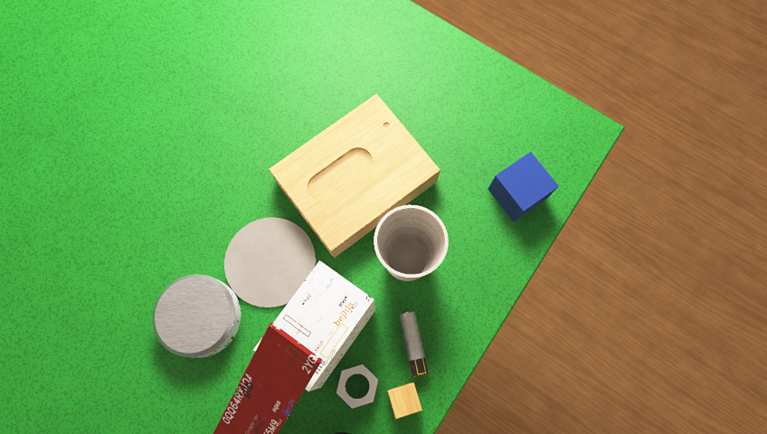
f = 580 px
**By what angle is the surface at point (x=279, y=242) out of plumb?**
90 deg.

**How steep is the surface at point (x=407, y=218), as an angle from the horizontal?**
83 deg.

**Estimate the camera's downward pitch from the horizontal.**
75 deg.

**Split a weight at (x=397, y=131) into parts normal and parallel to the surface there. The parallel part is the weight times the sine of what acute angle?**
0 deg.

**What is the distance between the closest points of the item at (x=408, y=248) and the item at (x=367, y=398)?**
4 inches.

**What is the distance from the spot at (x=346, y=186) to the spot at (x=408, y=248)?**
4 inches.

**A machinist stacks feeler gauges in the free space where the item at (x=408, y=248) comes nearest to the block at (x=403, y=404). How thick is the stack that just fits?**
4 inches.

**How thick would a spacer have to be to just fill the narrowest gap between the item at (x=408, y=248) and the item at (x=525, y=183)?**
4 inches.

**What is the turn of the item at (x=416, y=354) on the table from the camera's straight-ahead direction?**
11 deg.

